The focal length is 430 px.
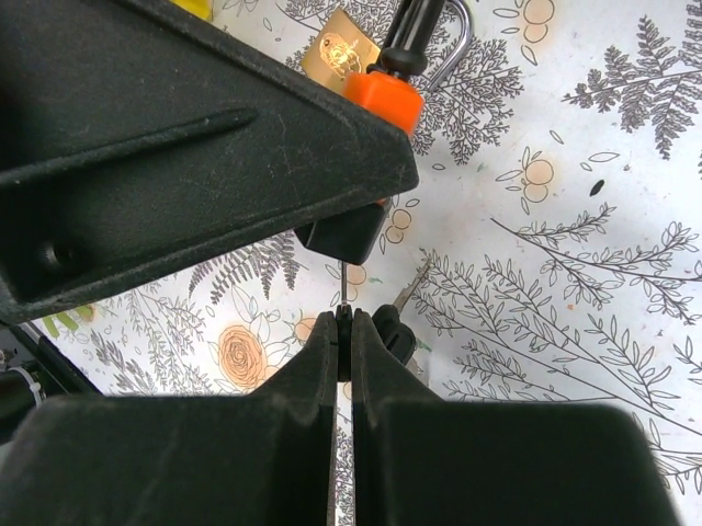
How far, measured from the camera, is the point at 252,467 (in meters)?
0.031

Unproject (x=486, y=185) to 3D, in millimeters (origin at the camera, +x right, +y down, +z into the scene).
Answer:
(55, -34, 177)

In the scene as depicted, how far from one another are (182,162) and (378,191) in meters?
0.040

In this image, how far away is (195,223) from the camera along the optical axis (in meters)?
0.087

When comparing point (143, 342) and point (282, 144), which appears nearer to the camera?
point (282, 144)

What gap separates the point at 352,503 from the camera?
6.8cm

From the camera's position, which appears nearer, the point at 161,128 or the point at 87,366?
the point at 161,128

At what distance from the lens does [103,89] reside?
7.8cm

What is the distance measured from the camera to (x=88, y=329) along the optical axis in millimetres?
351

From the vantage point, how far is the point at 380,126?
8.8cm

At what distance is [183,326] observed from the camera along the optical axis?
0.941 ft

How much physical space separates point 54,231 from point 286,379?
53 millimetres

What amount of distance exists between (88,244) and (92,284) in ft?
0.035

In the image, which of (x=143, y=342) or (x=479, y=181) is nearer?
(x=479, y=181)

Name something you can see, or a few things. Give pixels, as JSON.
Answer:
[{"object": "key", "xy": [342, 281]}]

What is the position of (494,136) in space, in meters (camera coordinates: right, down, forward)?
(0.057, -0.053, 0.173)

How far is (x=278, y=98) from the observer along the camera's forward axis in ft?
0.273

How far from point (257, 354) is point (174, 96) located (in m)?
0.195
